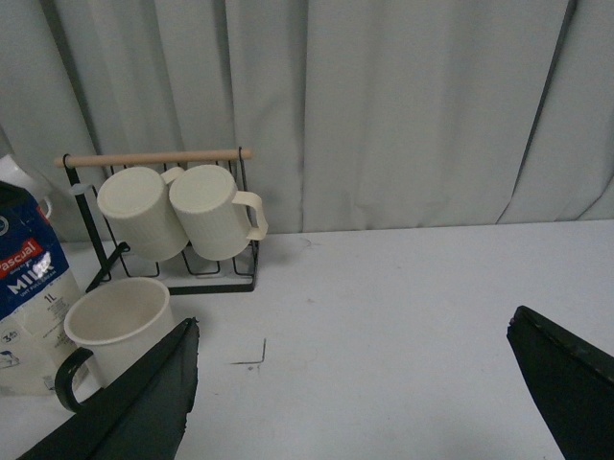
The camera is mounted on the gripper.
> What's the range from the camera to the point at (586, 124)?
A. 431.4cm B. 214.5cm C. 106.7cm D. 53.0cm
D
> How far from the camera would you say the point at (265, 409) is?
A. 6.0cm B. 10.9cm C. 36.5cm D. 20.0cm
C
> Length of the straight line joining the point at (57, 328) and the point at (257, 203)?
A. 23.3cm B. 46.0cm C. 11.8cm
A
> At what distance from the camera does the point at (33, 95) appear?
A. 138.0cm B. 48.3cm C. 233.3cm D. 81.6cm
B
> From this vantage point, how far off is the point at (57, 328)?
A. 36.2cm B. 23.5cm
A
